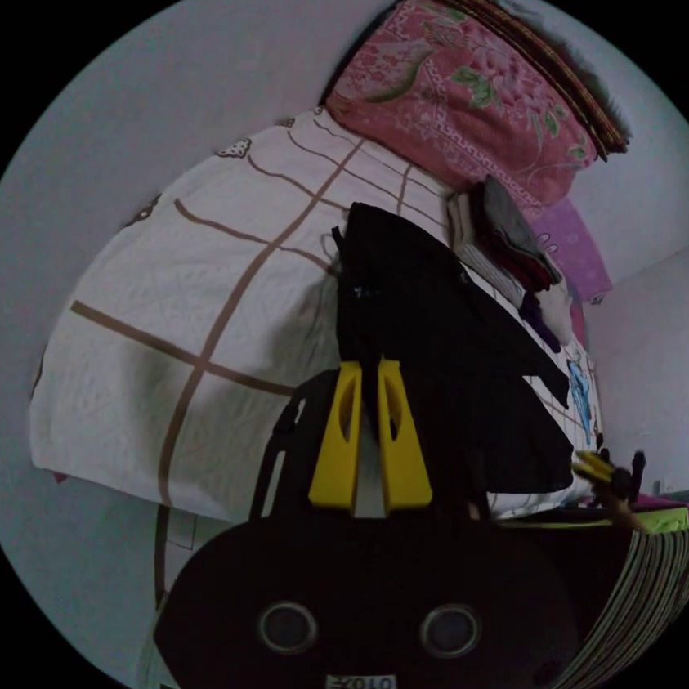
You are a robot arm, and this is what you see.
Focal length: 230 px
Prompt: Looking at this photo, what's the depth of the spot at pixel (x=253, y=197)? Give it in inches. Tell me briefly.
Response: Depth: 13.9 inches.

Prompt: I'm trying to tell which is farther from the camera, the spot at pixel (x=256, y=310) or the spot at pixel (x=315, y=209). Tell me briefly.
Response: The spot at pixel (x=315, y=209) is deeper.

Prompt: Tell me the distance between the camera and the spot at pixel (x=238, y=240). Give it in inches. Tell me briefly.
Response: I'd say 12.0 inches.

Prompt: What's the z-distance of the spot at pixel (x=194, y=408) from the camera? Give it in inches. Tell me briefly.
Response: 9.0 inches from the camera.

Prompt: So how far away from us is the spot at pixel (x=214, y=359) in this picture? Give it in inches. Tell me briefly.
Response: 10.0 inches.

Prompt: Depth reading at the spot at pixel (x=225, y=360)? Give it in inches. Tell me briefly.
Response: Around 10.2 inches.

